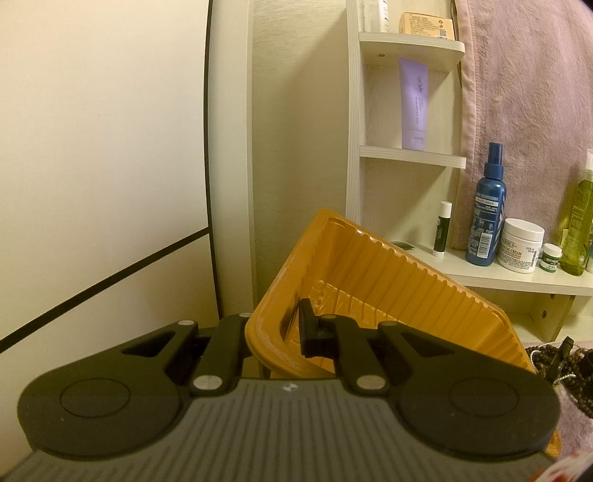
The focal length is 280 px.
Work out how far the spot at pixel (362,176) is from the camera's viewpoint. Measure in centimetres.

31.2 cm

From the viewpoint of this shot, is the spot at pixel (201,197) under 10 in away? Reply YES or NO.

NO

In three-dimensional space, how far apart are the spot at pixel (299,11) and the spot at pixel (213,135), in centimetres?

22.5 cm

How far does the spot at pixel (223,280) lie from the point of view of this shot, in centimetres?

43.0 cm

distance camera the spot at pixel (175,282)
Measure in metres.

0.331 m

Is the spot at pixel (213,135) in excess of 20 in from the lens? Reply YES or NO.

NO

